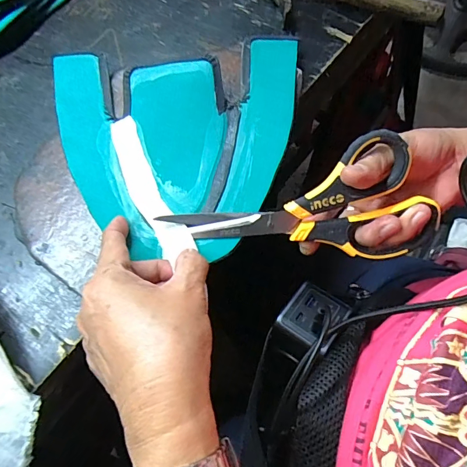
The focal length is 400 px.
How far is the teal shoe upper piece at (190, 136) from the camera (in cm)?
33.0
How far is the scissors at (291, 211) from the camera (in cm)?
29.3
